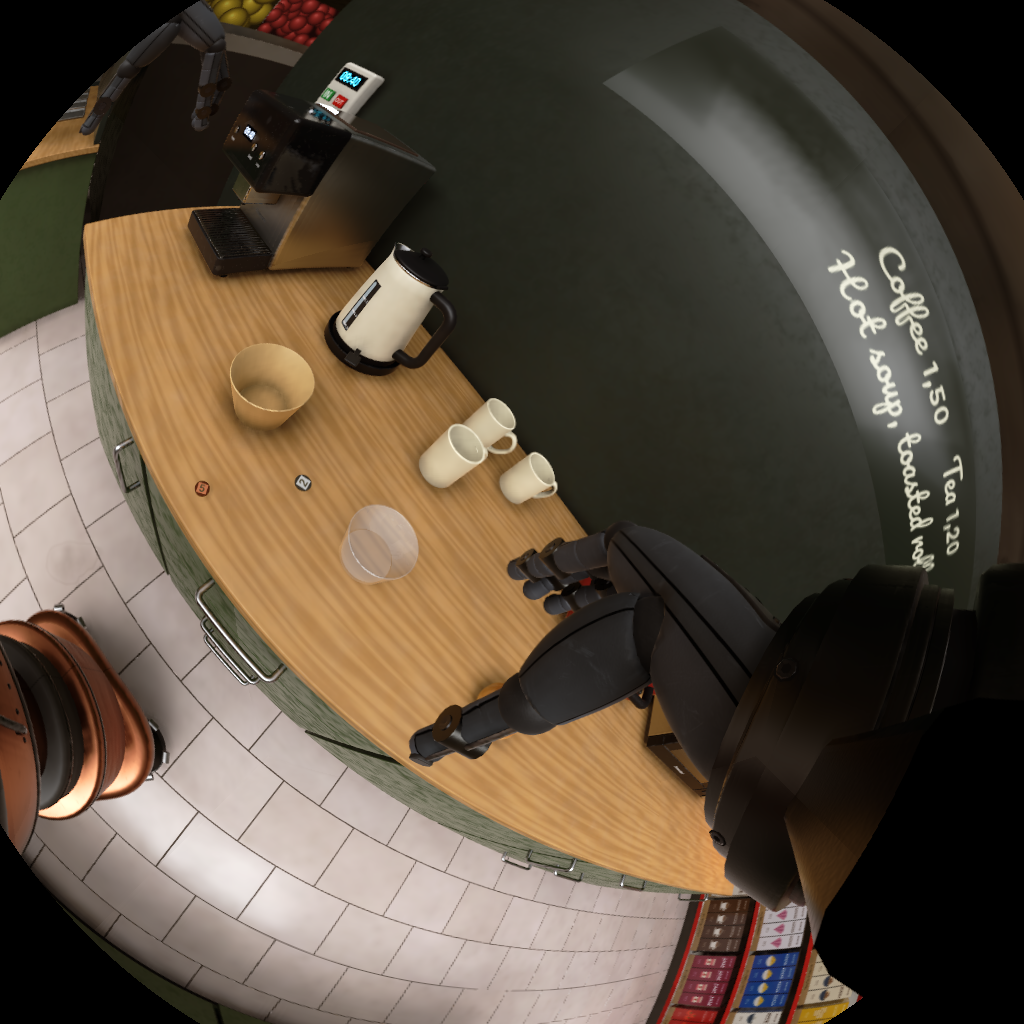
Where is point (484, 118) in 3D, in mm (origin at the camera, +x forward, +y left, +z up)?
(488, 65, 937)

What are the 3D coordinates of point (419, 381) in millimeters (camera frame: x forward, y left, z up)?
(732, 201, 283)

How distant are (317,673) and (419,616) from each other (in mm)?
177

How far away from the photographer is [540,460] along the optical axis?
2.552 ft

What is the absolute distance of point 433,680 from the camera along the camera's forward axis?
465 millimetres

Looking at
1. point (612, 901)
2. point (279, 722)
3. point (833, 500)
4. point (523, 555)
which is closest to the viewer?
point (523, 555)

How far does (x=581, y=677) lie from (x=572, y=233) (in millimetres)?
837

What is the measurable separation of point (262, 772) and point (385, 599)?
0.974 meters

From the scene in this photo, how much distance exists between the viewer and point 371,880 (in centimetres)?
73.4

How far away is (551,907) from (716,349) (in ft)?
8.039

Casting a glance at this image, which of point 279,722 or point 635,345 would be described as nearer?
point 635,345

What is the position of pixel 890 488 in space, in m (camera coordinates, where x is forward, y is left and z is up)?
(0.554, -0.962, 0.060)

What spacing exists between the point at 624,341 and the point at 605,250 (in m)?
0.209

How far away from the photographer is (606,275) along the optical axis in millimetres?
635

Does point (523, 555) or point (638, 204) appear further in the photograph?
point (638, 204)

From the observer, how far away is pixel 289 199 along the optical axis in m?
0.408

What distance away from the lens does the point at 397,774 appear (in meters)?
0.531

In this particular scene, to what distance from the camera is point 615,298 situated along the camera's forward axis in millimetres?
655

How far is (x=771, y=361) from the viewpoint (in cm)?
58.4

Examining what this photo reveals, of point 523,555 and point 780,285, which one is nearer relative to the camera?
point 523,555

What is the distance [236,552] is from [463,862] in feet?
5.122

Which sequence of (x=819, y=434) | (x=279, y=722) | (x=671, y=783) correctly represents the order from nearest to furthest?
1. (x=819, y=434)
2. (x=671, y=783)
3. (x=279, y=722)

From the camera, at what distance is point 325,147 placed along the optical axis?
0.315 m
